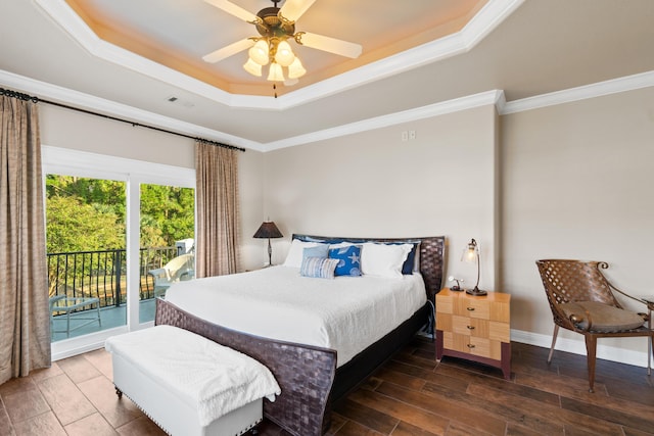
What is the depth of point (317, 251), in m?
3.582
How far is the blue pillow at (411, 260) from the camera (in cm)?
332.8
